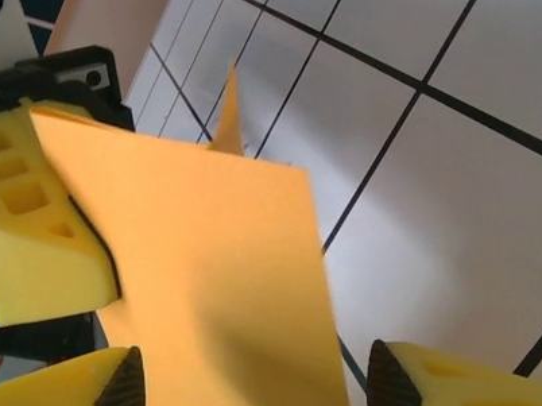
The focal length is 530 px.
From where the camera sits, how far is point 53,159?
12.9 centimetres

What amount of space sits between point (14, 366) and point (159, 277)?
0.498 metres

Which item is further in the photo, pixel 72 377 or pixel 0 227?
pixel 0 227

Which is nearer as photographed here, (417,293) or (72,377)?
(72,377)

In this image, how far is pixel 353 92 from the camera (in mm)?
254

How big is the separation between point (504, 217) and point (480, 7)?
0.278ft

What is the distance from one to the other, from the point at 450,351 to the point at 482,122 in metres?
0.077

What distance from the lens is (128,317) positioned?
128mm

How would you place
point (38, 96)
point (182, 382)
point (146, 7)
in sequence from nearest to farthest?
point (182, 382) < point (38, 96) < point (146, 7)

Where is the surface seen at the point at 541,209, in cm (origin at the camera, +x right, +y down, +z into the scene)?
(7.8, 0.2, 15.8)

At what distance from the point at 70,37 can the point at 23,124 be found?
60.3cm

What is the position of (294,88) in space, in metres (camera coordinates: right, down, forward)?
(0.013, -0.066, 0.305)

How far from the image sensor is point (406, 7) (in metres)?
0.237

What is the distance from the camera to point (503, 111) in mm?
178

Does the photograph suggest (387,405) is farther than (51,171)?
No

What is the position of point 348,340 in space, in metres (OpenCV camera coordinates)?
(0.030, 0.053, 0.209)

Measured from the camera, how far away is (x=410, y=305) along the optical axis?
0.189 meters

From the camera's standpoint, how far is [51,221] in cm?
12.5

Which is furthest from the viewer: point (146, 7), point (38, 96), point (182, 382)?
point (146, 7)

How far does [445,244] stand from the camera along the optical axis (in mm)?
183

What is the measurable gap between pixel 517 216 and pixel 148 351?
0.114 meters

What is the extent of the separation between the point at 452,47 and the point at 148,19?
22.48 inches

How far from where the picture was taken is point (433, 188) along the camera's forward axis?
7.66 inches
